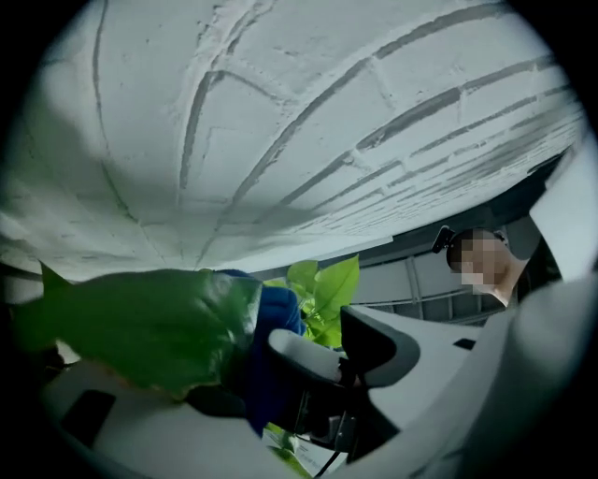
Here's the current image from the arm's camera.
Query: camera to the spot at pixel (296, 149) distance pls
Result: 4.5 in.
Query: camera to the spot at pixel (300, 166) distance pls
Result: 5.5 in.
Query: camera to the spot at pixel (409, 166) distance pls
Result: 6.5 in.
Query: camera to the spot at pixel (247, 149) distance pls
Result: 4.0 in.
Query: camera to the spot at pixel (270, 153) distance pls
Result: 4.5 in.
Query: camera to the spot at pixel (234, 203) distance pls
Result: 7.0 in.
